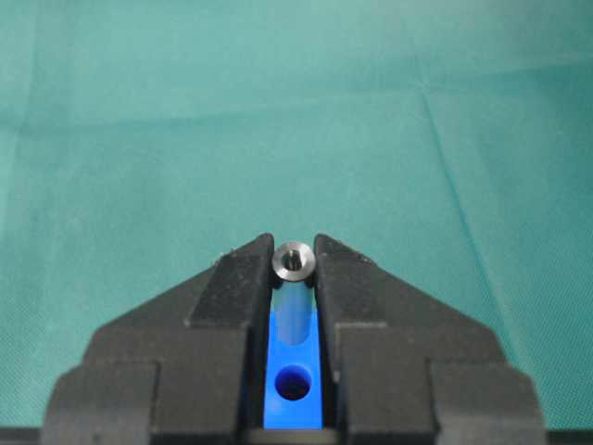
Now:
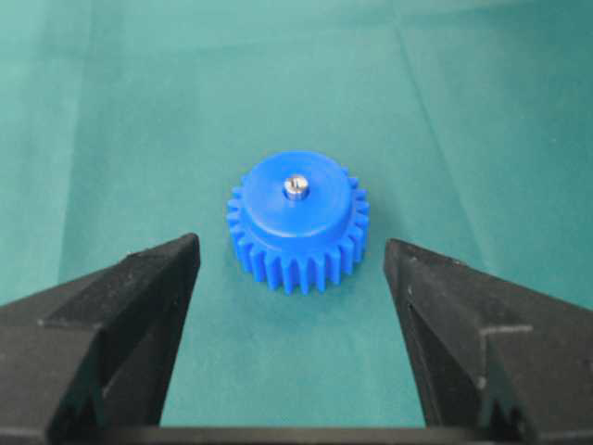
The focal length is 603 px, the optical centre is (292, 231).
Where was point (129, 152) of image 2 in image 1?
[71, 274]
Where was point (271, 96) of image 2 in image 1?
[262, 193]
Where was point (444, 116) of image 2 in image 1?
[489, 228]
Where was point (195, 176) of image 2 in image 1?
hidden
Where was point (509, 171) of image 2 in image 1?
[579, 316]
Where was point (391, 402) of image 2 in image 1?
out of view
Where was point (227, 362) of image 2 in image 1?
out of view
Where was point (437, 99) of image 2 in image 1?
[479, 202]
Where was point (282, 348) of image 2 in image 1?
out of view
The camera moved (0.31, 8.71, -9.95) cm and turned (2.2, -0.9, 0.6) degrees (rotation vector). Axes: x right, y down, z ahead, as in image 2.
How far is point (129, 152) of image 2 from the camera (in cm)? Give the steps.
In image 1: (71, 274)
Lens distortion: small
Corrected for the turn = (71, 274) rotated by (-2.2, 0.9, -0.6) degrees = (82, 299)
Shift in y = 299 − 152 = 147 px
Pixels from centre = 299 − 231 = 68 px
Depth = (focal length × move down − pixels from centre × move ahead) ÷ shift = (603 × 8.71 − 68 × (-9.95)) ÷ 147 = (5252.13 − (-676.6)) ÷ 147 = 5928.73 ÷ 147 = 40.3 cm
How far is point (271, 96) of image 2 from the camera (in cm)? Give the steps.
In image 1: (262, 193)
Lens distortion: small
Corrected for the turn = (262, 193) rotated by (-2.2, 0.9, -0.6) degrees = (271, 216)
Shift in y = 216 − 96 = 120 px
Pixels from centre = 216 − 231 = -15 px
Depth = (focal length × move down − pixels from centre × move ahead) ÷ shift = (603 × 8.71 − (-15) × (-9.95)) ÷ 120 = (5252.13 − 149.25) ÷ 120 = 5102.88 ÷ 120 = 42.5 cm
